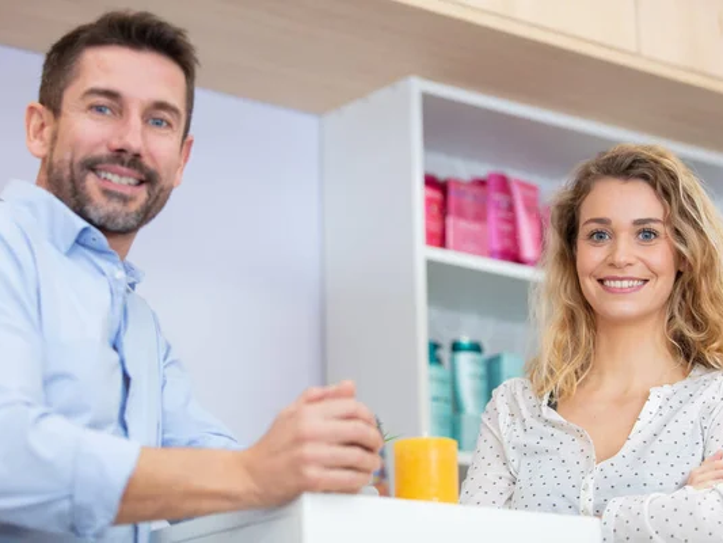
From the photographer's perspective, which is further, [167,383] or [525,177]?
[525,177]

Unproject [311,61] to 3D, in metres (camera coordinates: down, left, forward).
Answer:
(-0.41, 0.10, 2.51)

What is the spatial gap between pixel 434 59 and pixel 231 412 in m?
0.79

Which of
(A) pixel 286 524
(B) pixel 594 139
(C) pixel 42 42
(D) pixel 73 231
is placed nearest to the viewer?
(A) pixel 286 524

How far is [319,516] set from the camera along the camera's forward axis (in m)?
1.16

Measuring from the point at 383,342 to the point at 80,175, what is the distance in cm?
105

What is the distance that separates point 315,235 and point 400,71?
40 centimetres

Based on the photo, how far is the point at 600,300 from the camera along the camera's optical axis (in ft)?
6.54

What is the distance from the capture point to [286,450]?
3.84 feet

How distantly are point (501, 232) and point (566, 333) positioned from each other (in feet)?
2.01

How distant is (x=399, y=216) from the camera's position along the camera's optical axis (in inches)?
98.6

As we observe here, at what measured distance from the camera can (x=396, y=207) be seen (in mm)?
2514

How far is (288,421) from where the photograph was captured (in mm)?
1183

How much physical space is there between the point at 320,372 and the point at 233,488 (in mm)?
1469

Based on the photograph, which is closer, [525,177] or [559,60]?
[559,60]

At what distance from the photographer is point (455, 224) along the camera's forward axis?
260cm

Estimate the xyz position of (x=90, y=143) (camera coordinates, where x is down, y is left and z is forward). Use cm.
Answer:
(-16, 33, 157)

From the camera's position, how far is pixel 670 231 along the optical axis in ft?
6.57

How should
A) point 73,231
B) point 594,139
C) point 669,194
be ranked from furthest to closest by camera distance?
1. point 594,139
2. point 669,194
3. point 73,231

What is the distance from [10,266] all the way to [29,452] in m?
0.24

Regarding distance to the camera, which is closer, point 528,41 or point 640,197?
point 640,197

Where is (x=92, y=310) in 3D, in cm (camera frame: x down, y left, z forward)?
(4, 30, 144)

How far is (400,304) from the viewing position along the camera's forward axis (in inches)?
97.0
